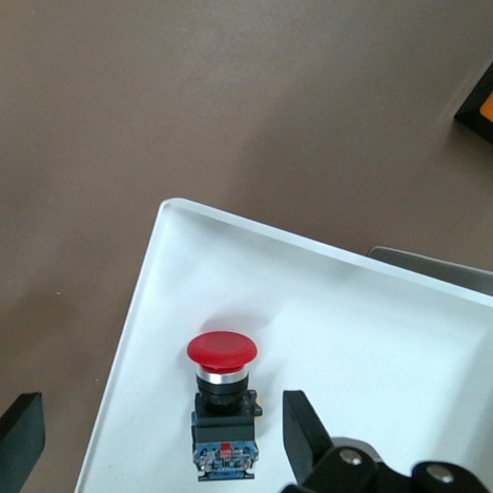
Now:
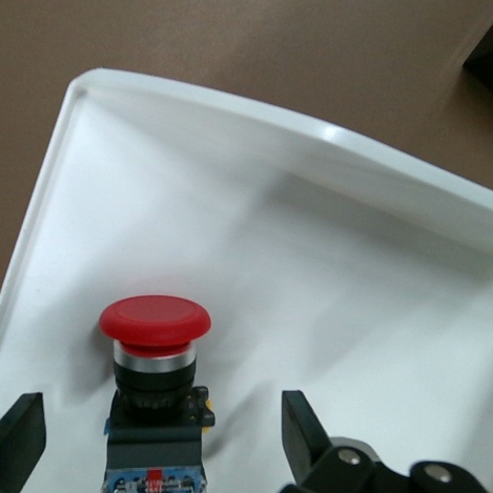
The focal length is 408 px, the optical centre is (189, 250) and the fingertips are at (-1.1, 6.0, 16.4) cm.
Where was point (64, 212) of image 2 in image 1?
[160, 283]
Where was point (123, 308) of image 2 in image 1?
[201, 342]
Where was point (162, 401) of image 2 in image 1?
[229, 401]
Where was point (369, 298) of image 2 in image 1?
[367, 326]
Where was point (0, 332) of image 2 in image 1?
[120, 360]
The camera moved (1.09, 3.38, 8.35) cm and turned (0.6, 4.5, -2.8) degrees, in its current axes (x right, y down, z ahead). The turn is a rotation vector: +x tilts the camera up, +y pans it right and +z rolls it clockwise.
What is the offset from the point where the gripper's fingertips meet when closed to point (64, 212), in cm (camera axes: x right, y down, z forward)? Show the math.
Match in image 1: (160, 283)
Lens distortion: small
Without the rotation = (160, 283) rotated by (-0.6, -4.5, 2.8) degrees = (126, 285)
Shift in y = 285 - 212 = 73 px
Pixels from centre = 285 - 250 = 35 px
Depth = (focal length * move down - pixels from centre * move ahead) / shift = (408 * 3.38 - 35 * 8.35) / 73 = (1379.04 - 292.25) / 73 = 1086.79 / 73 = 14.9 cm
Right of the camera = (x - centre x) * depth / focal length = (64 - 189) * 14.9 / 408 = -4.6 cm
Down from the camera = (y - centre y) * depth / focal length = (212 - 250) * 14.9 / 408 = -1.4 cm
Offset = (right, down, depth) - fingertips = (-4.6, -1.4, 14.9) - (-1.1, 6.0, 16.4) = (-3.5, -7.4, -1.5) cm
Is that point where the fingertips would close? no
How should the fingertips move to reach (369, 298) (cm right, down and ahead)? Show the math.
Match in image 1: (367, 326)
Lens distortion: small
Without the rotation = (367, 326) rotated by (-0.6, -4.5, 2.8) degrees = (327, 336)
Shift in x = 327 - 369 = -42 px
Pixels from centre = 327 - 189 = 138 px
Depth = (focal length * move right - pixels from centre * move ahead) / shift = (408 * 1.09 - 138 * 8.35) / (-42) = (444.72 - 1152.3) / (-42) = -707.58 / (-42) = 16.8 cm
Right of the camera = (x - centre x) * depth / focal length = (369 - 189) * 16.8 / 408 = 7.4 cm
Down from the camera = (y - centre y) * depth / focal length = (298 - 250) * 16.8 / 408 = 2.0 cm
Offset = (right, down, depth) - fingertips = (7.4, 2.0, 16.8) - (-1.1, 6.0, 16.4) = (8.5, -4.0, 0.4) cm
Is that point where the fingertips would close? no
